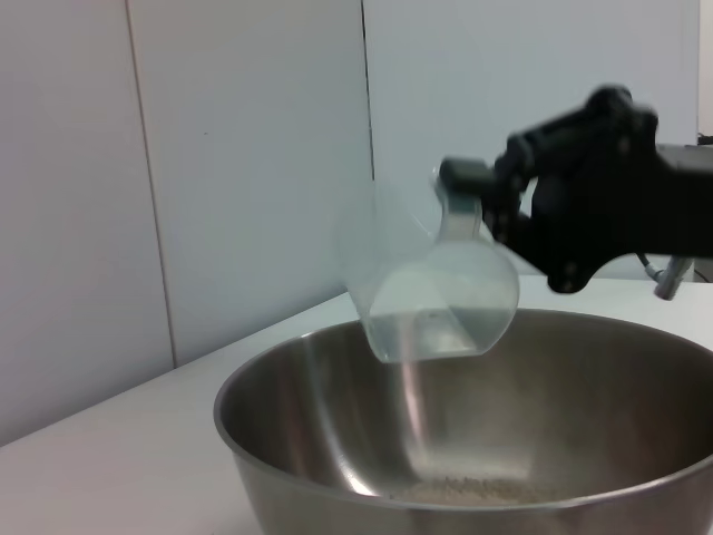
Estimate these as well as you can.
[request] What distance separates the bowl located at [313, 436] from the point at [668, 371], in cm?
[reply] 18 cm
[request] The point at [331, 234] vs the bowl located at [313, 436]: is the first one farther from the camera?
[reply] Yes
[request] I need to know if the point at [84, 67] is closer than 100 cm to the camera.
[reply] Yes
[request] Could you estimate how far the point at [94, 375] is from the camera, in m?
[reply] 0.56 m
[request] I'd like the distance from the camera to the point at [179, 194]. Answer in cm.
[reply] 63 cm
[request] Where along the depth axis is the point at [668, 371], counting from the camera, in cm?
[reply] 32 cm
